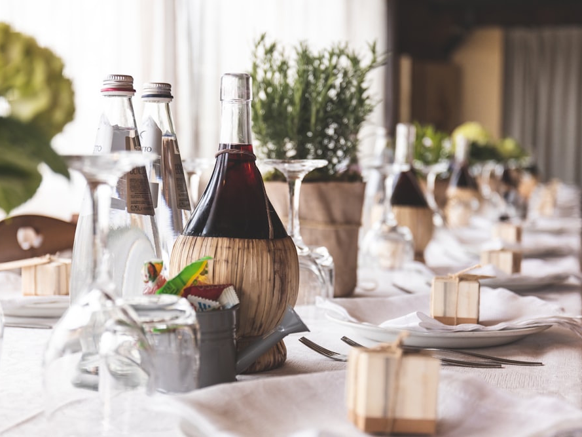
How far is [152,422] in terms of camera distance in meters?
0.61

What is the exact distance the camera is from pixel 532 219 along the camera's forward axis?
314cm

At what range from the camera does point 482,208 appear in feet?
10.2

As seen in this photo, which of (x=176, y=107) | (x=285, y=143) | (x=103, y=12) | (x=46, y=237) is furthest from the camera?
(x=176, y=107)

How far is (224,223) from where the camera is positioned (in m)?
0.78

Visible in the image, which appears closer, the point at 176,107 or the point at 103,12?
the point at 103,12

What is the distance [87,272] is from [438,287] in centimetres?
43

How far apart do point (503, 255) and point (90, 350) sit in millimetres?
1004

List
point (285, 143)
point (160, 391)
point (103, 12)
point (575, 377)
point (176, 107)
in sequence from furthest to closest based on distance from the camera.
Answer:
point (176, 107)
point (103, 12)
point (285, 143)
point (575, 377)
point (160, 391)

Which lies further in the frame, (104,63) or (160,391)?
(104,63)

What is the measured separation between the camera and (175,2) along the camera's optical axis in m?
3.32

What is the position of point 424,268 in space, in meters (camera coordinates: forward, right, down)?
(1.51, 0.26, 0.10)

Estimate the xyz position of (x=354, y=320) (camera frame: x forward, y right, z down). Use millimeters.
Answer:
(930, 76, 122)

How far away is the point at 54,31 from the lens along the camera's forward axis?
2520 millimetres

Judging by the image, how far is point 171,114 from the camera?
91 centimetres

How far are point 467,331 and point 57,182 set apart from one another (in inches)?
78.5

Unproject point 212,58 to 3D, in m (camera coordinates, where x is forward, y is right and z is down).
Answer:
(3.76, -0.38, -0.77)

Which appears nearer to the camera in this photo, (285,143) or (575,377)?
(575,377)

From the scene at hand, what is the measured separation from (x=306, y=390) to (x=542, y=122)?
934 centimetres

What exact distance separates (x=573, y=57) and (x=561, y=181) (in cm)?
149

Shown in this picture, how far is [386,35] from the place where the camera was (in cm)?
689

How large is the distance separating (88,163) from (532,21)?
361 inches

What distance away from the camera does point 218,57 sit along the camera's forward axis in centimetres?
382
